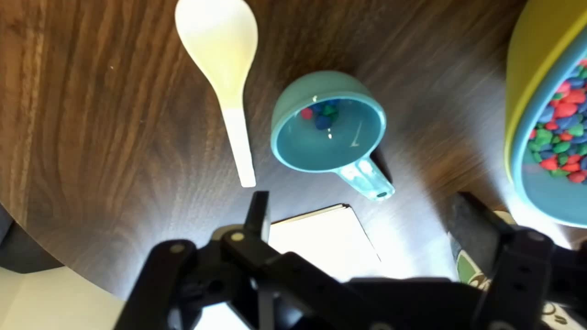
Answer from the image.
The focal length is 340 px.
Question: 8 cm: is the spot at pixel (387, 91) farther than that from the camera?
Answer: Yes.

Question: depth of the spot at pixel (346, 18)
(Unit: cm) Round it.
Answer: Roughly 17 cm.

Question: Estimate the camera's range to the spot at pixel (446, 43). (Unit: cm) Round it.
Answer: Roughly 18 cm.

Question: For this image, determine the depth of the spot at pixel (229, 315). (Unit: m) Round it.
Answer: Roughly 0.47 m.

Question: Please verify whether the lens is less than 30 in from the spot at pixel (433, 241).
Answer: Yes.

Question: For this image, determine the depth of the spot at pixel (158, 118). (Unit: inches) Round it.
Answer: Roughly 8 in.

